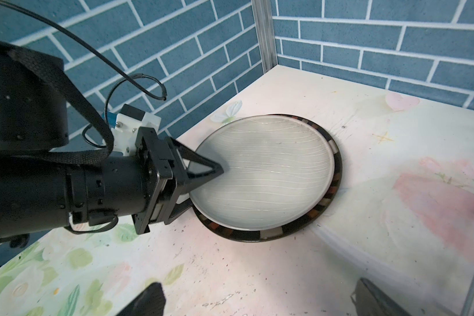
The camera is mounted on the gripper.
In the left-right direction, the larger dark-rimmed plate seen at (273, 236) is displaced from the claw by 2.2cm to the right.
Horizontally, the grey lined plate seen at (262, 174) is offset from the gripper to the right.
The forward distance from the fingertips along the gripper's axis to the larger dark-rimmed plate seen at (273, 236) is 10.9cm.
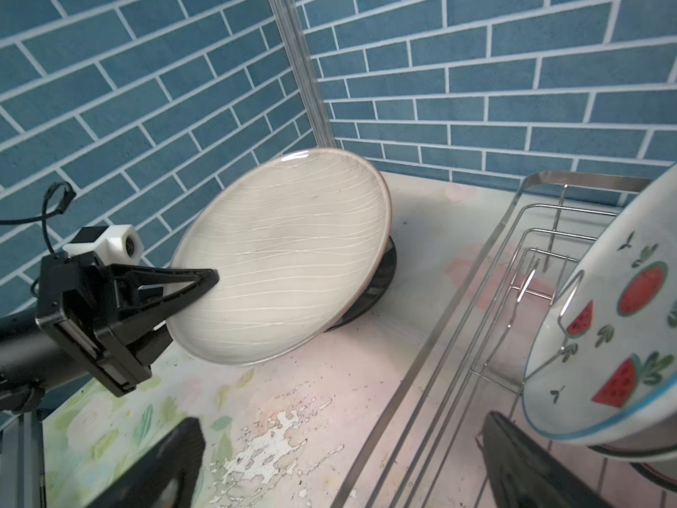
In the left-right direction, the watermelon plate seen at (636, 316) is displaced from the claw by 19.2cm to the right.
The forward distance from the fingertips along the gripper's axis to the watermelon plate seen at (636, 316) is 8.5cm.
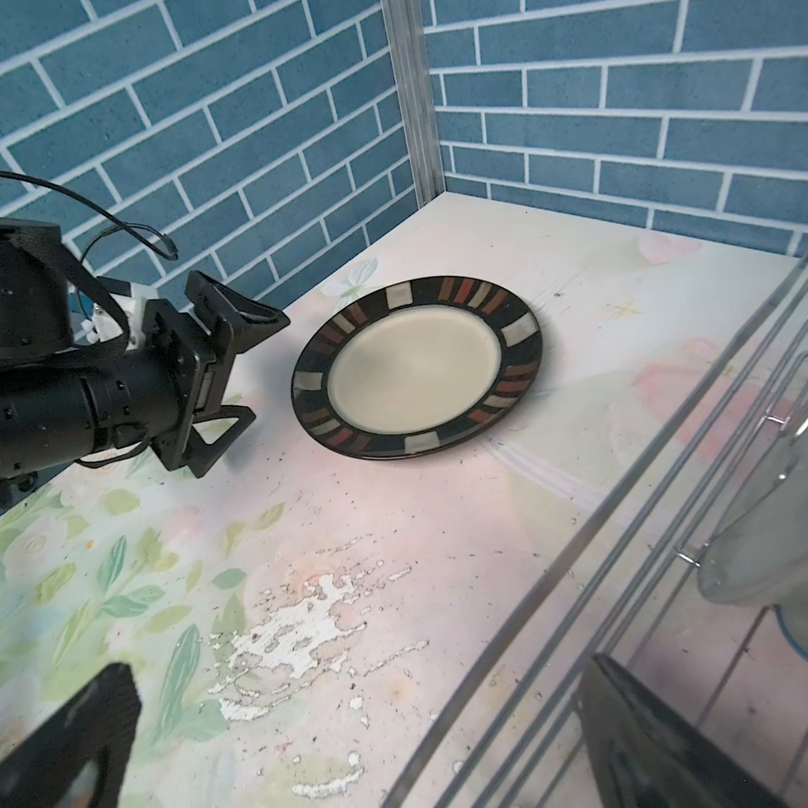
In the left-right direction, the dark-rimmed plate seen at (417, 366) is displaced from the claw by 6.9cm to the right.
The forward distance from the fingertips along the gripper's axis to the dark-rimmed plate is 34.5cm.
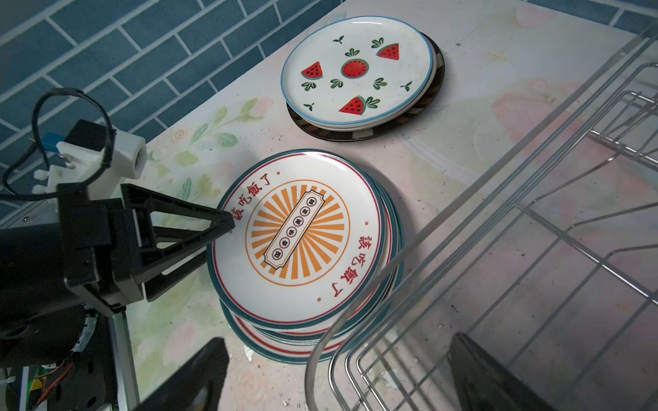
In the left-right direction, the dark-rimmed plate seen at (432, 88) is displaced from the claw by 12.9cm to the right.
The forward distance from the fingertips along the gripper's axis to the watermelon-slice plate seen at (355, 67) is 33.1cm.
